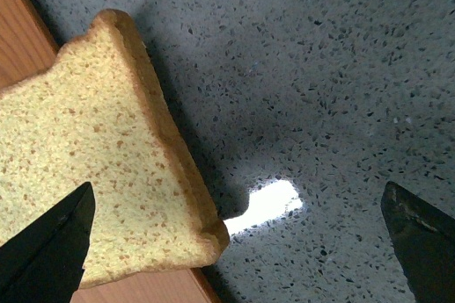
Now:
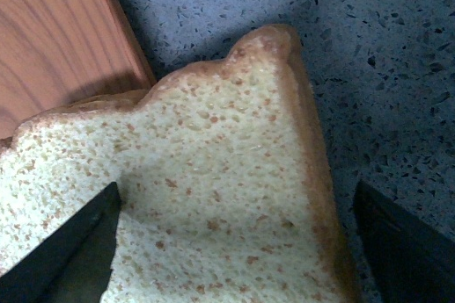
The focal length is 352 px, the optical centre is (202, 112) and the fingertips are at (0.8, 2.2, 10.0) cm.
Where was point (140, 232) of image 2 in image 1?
[60, 149]
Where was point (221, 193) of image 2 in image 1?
[97, 107]
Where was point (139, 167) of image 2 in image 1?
[54, 107]
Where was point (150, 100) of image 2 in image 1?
[54, 64]
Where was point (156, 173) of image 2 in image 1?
[63, 107]
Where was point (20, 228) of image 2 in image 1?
out of view
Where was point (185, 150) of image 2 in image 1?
[75, 88]
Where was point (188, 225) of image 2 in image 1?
[84, 134]
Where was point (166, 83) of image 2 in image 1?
[60, 52]
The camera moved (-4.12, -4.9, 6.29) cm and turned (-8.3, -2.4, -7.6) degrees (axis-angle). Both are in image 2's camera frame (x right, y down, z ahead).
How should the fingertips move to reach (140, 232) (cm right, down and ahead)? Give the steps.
Match in image 1: (60, 149)
Lens distortion: small
Without the rotation = (60, 149) rotated by (8.3, 2.4, 7.6) degrees = (77, 80)
Parallax in y = 80 − 232 = -152 px
Pixels from centre = 80 − 112 = -32 px
Depth = (focal length × move down − pixels from centre × move ahead) ÷ parallax = (352 × (-4.9) − (-32) × 6.29) ÷ (-152) = (-1724.8 − (-201.28)) ÷ (-152) = -1523.52 ÷ (-152) = 10.0 cm
Right of the camera = (x − centre x) × depth ÷ focal length = (140 − 202) × 10.0 ÷ 352 = -1.8 cm
Down from the camera = (y − centre y) × depth ÷ focal length = (232 − 112) × 10.0 ÷ 352 = 3.4 cm
From the fingertips = (right, down, depth) − fingertips = (-1.8, 3.4, 10.0) − (0.8, 2.2, 10.0) = (-2.6, 1.2, 0.0) cm
Between the fingers? maybe
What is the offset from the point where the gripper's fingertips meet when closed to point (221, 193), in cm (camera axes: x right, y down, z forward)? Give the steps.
Match in image 1: (97, 107)
Lens distortion: small
Without the rotation = (97, 107) rotated by (8.3, 2.4, 7.6) degrees = (116, 43)
Parallax in y = 43 − 193 = -150 px
Pixels from centre = 43 − 112 = -69 px
Depth = (focal length × move down − pixels from centre × move ahead) ÷ parallax = (352 × (-4.9) − (-69) × 6.29) ÷ (-150) = (-1724.8 − (-434.01)) ÷ (-150) = -1290.79 ÷ (-150) = 8.6 cm
Right of the camera = (x − centre x) × depth ÷ focal length = (221 − 202) × 8.6 ÷ 352 = 0.5 cm
Down from the camera = (y − centre y) × depth ÷ focal length = (193 − 112) × 8.6 ÷ 352 = 2.0 cm
From the fingertips = (right, down, depth) − fingertips = (0.5, 2.0, 8.6) − (0.8, 2.2, 10.0) = (-0.3, -0.2, -1.4) cm
Between the fingers? yes
